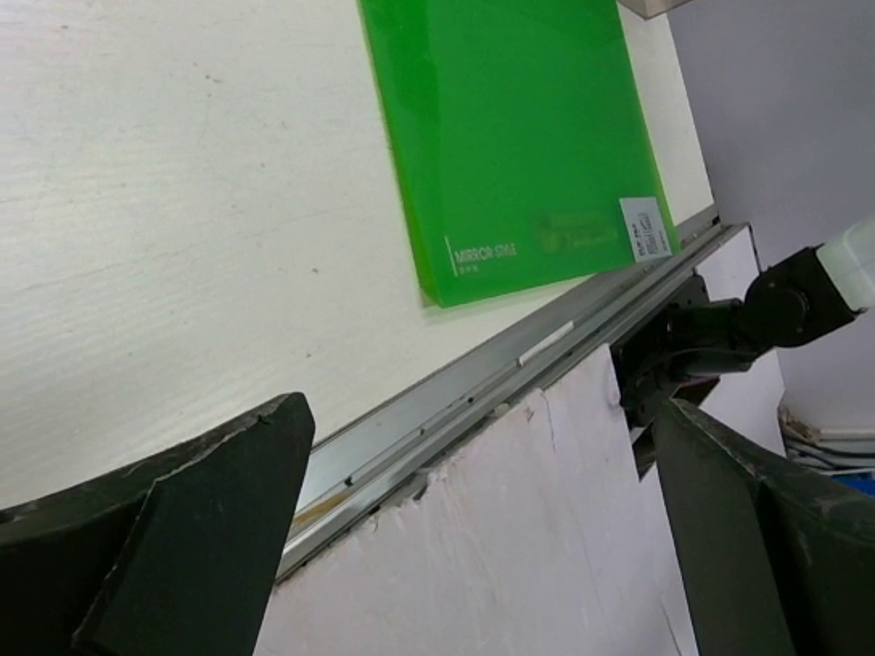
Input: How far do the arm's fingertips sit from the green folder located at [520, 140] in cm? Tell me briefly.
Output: 30.1 cm.
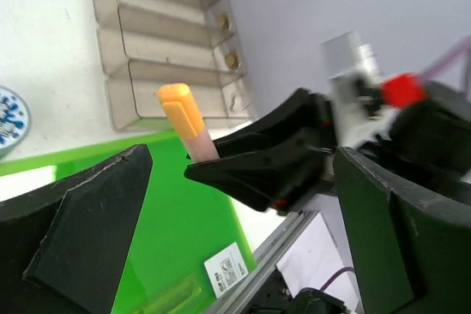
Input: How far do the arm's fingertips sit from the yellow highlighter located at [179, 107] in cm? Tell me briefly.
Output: 12.1 cm.
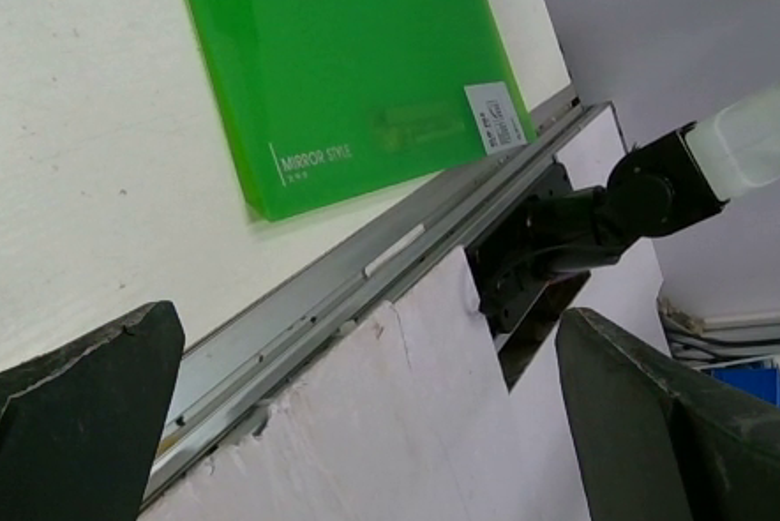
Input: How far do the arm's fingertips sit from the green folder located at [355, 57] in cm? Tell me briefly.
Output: 29.2 cm.
